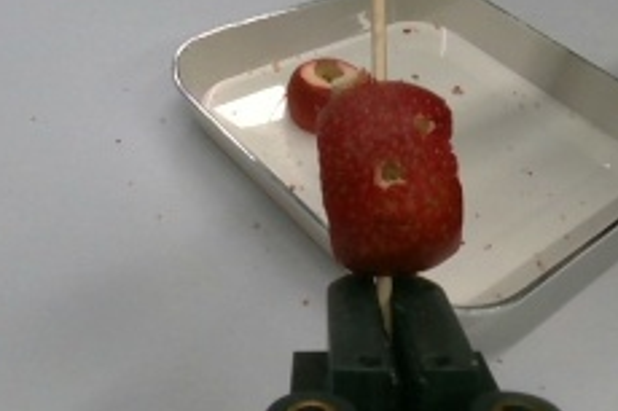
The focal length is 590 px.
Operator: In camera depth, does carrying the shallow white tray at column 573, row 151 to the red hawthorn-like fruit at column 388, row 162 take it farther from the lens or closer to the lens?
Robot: closer
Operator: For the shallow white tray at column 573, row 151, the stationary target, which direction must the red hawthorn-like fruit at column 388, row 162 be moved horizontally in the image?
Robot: right
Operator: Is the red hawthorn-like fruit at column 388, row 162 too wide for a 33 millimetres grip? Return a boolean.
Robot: false
